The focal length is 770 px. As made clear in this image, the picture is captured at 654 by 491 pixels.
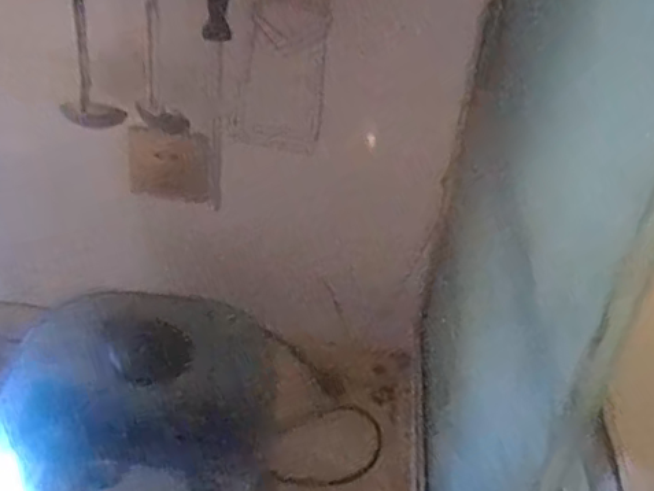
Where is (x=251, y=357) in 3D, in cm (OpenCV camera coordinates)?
(-10.5, 15.3, 105.2)

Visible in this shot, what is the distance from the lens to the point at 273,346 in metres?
1.044

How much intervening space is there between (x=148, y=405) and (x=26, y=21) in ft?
1.803

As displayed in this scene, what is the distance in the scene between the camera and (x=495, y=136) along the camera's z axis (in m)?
0.612

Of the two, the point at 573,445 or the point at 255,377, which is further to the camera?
the point at 255,377

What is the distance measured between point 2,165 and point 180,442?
65.4cm

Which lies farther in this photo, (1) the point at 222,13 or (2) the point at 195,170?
(2) the point at 195,170

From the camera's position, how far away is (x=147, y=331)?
1.019 m

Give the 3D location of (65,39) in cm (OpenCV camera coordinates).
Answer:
(-35.7, -28.1, 101.9)

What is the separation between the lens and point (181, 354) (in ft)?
3.431

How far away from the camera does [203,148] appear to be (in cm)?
82.1

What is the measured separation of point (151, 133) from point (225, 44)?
0.544ft

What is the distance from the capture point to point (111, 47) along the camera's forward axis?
713 millimetres

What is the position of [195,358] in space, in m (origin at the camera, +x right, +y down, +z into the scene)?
(-0.183, 0.156, 1.053)

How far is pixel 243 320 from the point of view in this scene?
102.4 centimetres

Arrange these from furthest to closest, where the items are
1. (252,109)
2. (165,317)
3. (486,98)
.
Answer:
(165,317) > (252,109) > (486,98)

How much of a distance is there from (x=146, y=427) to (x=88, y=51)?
23.45 inches

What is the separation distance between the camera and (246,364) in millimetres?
1056

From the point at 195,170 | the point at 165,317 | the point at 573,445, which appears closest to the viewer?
the point at 573,445

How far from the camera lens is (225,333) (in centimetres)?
103.0

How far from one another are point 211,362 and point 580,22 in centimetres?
71.2

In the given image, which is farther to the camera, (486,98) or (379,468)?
(379,468)

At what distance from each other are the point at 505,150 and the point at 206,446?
0.702 metres
